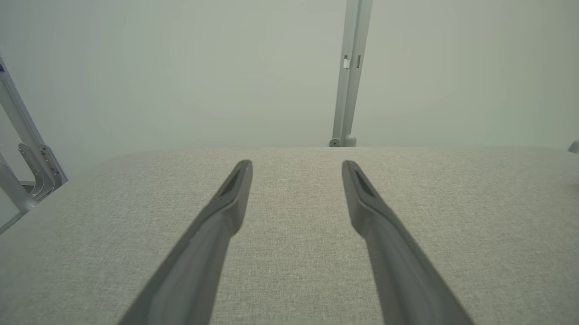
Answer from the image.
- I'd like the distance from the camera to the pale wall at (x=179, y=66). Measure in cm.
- 61.9 centimeters
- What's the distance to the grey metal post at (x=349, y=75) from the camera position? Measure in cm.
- 66.5 centimeters
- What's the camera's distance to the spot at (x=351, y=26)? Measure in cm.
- 58.9 centimeters
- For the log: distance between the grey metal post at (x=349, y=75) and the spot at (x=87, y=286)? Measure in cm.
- 70.4 centimeters
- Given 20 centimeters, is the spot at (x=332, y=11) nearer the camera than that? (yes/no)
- No
